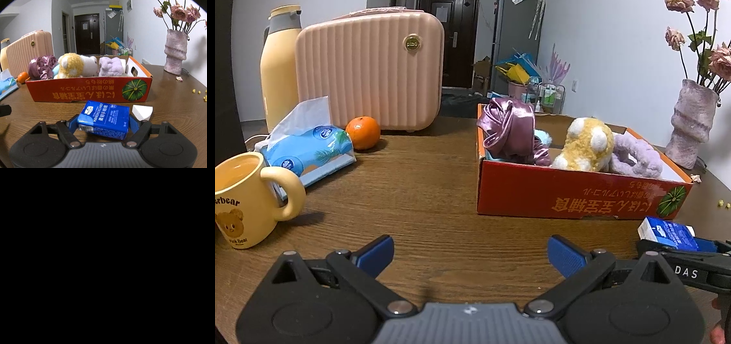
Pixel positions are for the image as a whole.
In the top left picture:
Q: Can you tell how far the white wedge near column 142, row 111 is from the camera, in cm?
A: Close to 17.7 cm.
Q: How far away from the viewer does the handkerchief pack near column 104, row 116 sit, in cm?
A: The handkerchief pack near column 104, row 116 sits about 12.6 cm away.
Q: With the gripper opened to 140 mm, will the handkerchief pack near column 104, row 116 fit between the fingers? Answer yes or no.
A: yes
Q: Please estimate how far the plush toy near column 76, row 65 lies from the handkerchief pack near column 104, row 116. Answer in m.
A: Roughly 0.140 m.
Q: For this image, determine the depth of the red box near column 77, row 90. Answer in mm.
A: Depth: 212 mm.
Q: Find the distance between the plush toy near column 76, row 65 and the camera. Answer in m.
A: Close to 0.209 m.
